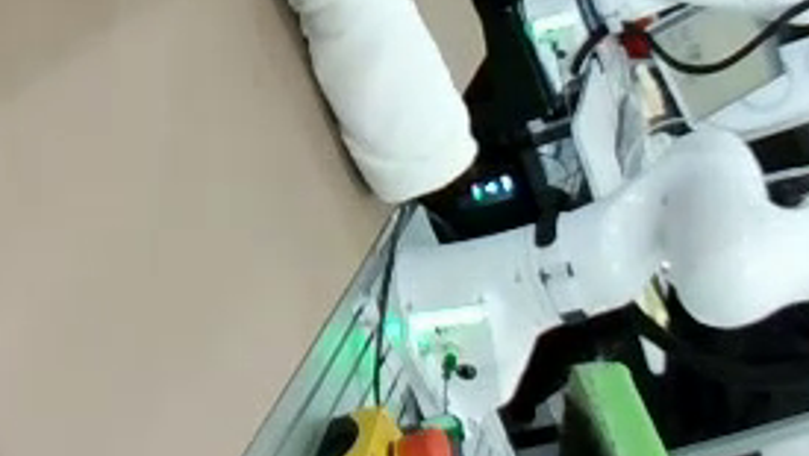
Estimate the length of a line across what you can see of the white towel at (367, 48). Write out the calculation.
Physical size ~ 8.0 cm
Endpoints: (316, 73), (422, 23)
Apparent size = sqrt((422 - 316)**2 + (73 - 23)**2) = 117 px
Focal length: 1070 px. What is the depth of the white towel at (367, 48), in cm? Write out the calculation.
Distance from the camera = focal length * physical size / apparent size = 1070 * 8.0 / 117 = 73.2 cm
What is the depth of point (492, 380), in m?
1.07
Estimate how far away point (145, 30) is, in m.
0.56
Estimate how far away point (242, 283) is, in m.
0.56
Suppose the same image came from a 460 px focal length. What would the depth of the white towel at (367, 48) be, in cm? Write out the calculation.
Distance from the camera = focal length * physical size / apparent size = 460 * 8.0 / 117 = 31.5 cm
